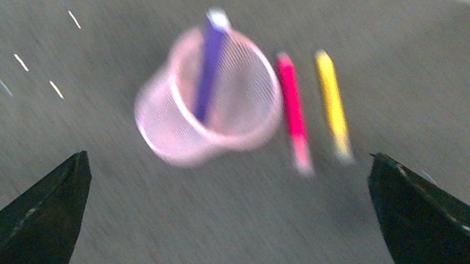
### Which side of the pink pen at <288, 74>, right or left from the camera's view, can a gripper come in from sideways with no risk of bumping the purple pen at <217, 23>?
Right.

### To push the pink pen at <288, 74> away from the purple pen at <217, 23>, should I put my hand on the left or right side of the pink pen at <288, 74>, as seen from the camera?
Left.

### If pixel size alone were used to judge real size, would that method underestimate or overestimate the pink pen at <288, 74> relative to the purple pen at <217, 23>?
Underestimate.

